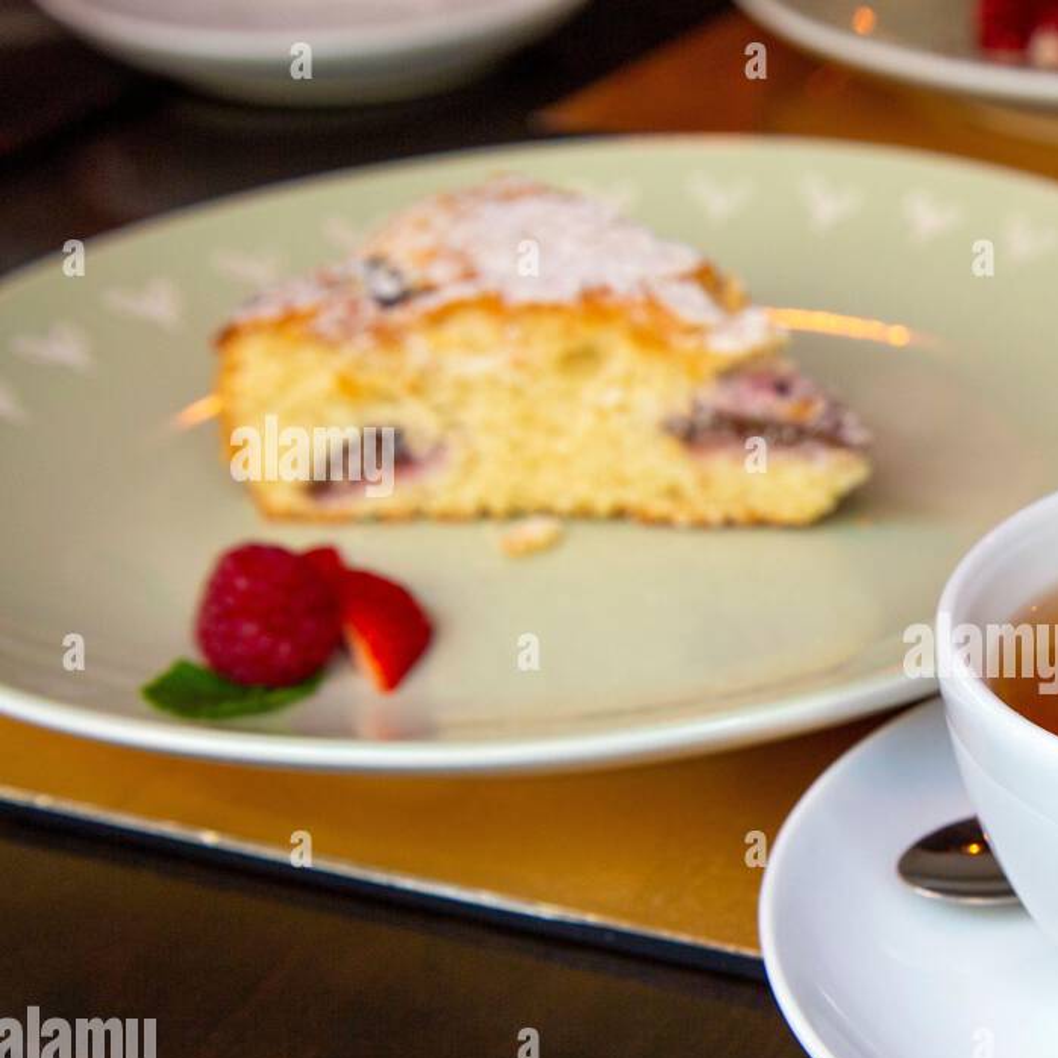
the strawberry slice at column 381, row 623 to the raspberry at column 267, row 617 straight line: 22 mm.
camera-to-strawberry slice at column 381, row 623 distance: 557 mm.
measured distance pixel column 875, row 490 to pixel column 1049, row 807: 209 mm.
the raspberry at column 267, row 617 camera depth: 542 mm.
pixel column 258, row 482 depth (from camera): 628 mm.
